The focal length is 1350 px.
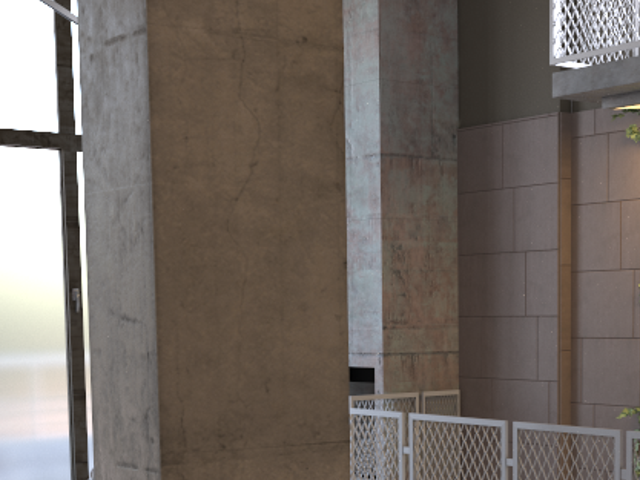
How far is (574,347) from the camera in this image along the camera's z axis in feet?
33.6

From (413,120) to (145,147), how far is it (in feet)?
26.4

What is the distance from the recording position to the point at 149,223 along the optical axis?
9.94ft

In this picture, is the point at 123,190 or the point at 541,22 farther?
the point at 541,22

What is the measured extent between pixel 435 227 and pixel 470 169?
0.55 meters

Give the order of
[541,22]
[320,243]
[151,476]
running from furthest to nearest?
[541,22], [320,243], [151,476]

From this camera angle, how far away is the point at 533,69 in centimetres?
1056

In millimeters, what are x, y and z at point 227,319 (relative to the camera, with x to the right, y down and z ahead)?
(-210, 183, 3111)

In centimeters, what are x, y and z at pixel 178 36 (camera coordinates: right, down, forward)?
(-30, -44, 308)

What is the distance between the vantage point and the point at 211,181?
10.2 ft

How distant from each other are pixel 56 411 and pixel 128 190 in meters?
7.87

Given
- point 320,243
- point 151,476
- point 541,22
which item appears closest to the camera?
point 151,476

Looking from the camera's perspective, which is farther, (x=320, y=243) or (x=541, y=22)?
(x=541, y=22)

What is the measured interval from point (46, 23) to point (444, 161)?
10.7 ft

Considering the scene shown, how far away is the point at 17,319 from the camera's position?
10543 mm

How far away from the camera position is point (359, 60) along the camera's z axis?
36.1 ft

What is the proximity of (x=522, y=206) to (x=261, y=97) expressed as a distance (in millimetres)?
7580

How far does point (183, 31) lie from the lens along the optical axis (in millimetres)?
3091

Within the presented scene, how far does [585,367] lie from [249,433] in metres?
7.35

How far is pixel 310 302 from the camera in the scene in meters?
3.25

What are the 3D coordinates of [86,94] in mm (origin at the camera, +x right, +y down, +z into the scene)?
(-539, -330, 3278)

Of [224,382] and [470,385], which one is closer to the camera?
[224,382]

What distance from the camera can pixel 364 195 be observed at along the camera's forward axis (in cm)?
1093
